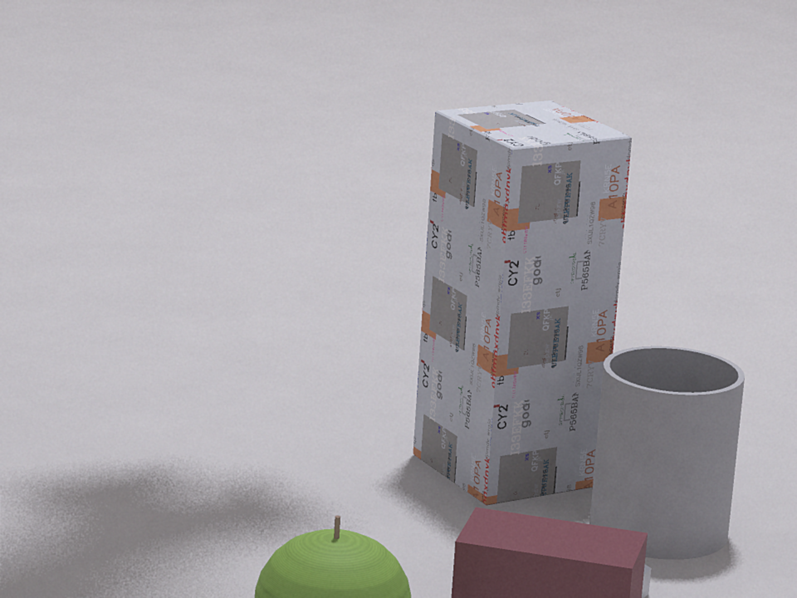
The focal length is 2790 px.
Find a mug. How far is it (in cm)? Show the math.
Location: (667, 448)
Edge pixels: (655, 558), (676, 347)
Span in the image = sqrt((676 - 655)^2 + (558 - 347)^2) = 212 px
True span: about 11.1 cm
Depth = focal length * true span / span in the image = 2790 * 11.1 / 212 = 146.1 cm
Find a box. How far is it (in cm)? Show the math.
Location: (519, 296)
Edge pixels: (509, 501), (534, 102)
Span in the image = sqrt((534 - 509)^2 + (501 - 102)^2) = 400 px
True span: about 20.7 cm
Depth = focal length * true span / span in the image = 2790 * 20.7 / 400 = 144.4 cm
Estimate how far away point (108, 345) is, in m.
1.630
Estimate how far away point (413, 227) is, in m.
1.887
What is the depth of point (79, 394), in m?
1.551
